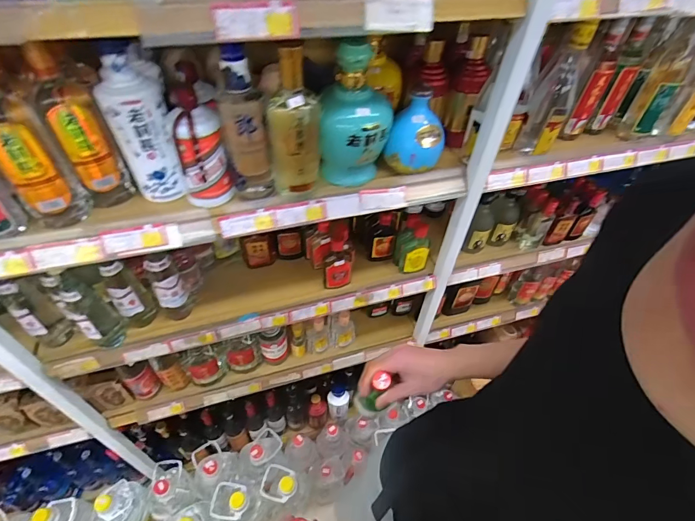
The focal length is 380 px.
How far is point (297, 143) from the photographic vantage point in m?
0.582

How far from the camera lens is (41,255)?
1.860 feet

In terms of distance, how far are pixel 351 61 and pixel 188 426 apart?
1229 mm

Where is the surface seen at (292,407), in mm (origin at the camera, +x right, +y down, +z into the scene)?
(-203, 543, 1387)

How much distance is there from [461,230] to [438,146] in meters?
0.248

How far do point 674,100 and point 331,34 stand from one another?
33.09 inches

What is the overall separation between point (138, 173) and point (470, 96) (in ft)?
2.053

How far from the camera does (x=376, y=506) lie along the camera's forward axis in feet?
2.367

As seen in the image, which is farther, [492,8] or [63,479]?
[63,479]

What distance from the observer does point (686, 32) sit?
2.539ft

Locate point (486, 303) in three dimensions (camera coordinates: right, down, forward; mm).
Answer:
(468, 145, 1267)

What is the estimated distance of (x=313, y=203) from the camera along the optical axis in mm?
662

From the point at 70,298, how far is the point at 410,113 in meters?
0.678

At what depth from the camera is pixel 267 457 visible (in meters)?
1.246

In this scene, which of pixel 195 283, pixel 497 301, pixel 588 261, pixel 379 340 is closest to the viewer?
pixel 588 261

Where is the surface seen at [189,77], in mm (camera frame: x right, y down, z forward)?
(-248, -287, 591)

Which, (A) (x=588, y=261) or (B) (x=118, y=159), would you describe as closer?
(A) (x=588, y=261)

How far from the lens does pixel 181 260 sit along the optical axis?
821mm

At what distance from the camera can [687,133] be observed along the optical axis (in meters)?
0.948

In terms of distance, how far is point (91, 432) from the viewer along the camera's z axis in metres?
0.935

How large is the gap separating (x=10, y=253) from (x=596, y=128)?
118.7cm

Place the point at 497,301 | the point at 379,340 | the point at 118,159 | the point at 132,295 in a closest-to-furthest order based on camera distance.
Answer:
1. the point at 118,159
2. the point at 132,295
3. the point at 379,340
4. the point at 497,301

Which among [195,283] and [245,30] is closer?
[245,30]
